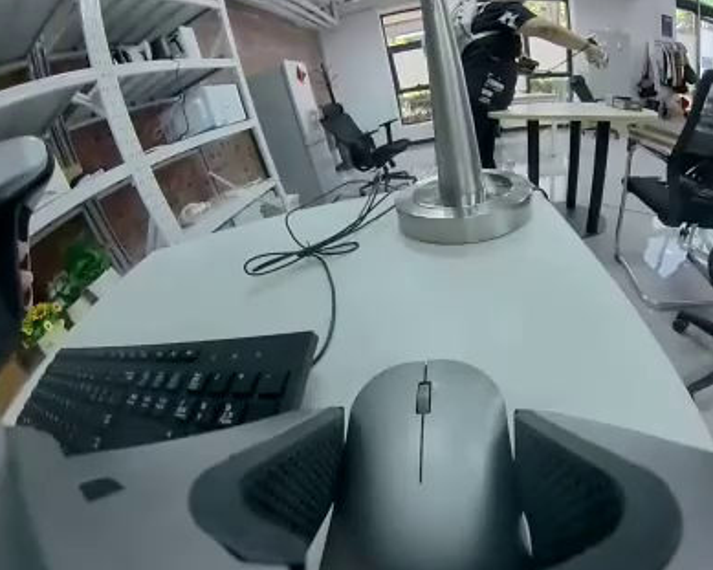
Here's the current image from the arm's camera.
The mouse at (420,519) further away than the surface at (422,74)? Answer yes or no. no
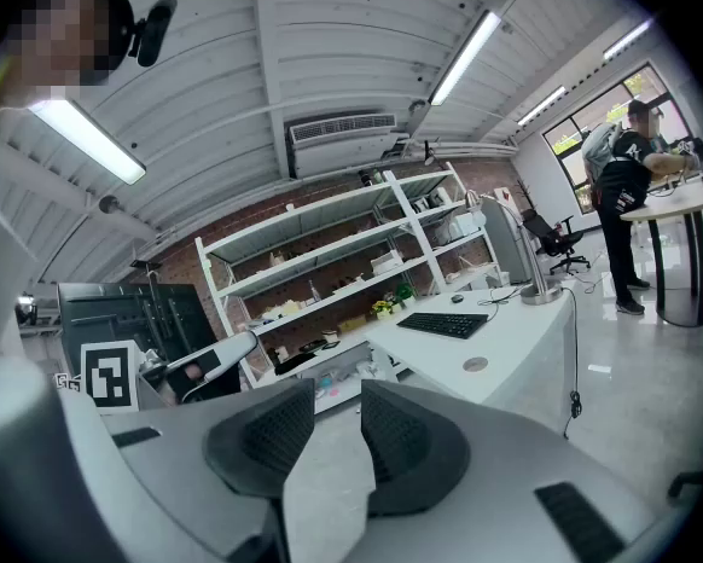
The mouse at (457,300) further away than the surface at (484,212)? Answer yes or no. no
